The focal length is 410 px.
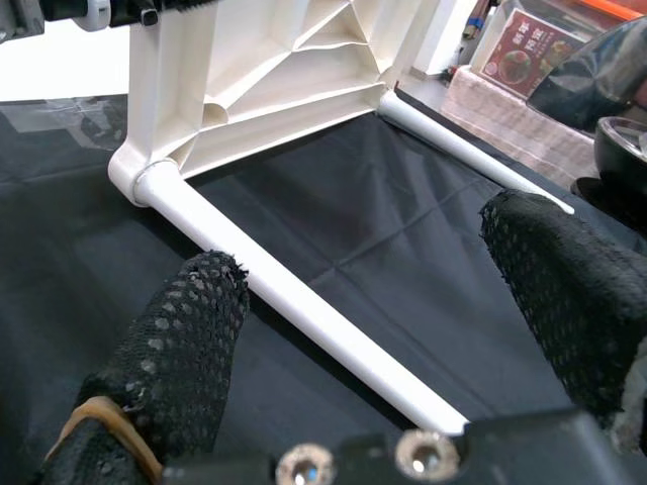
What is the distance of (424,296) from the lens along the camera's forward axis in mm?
386

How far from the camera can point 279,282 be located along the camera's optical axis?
11.83 inches

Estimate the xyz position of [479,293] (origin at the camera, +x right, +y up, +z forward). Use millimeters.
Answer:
(160, -59, 416)

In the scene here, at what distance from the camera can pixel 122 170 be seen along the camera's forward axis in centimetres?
35.2

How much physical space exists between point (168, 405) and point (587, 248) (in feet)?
0.235

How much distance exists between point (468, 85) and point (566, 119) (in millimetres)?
278

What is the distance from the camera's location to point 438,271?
1.391ft

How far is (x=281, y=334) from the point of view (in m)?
0.302

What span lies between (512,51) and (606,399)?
1267 mm

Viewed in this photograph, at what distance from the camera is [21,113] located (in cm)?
41.0

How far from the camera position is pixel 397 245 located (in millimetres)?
438

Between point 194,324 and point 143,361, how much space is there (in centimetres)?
1.3

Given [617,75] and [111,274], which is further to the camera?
[617,75]

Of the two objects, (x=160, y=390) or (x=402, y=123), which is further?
(x=402, y=123)

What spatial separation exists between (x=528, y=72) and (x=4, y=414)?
1.265m

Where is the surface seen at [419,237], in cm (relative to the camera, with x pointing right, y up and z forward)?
(10.8, -0.2, 46.1)

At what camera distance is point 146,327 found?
66 millimetres

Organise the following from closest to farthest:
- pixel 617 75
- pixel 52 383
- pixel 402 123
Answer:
pixel 52 383, pixel 402 123, pixel 617 75

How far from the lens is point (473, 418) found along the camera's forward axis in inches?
11.72

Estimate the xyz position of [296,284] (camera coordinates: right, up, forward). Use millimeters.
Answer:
(-21, -36, 306)

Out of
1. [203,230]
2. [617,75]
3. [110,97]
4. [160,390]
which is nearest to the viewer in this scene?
[160,390]

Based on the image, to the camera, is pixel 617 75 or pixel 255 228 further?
pixel 617 75

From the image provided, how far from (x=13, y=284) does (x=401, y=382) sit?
0.268 meters
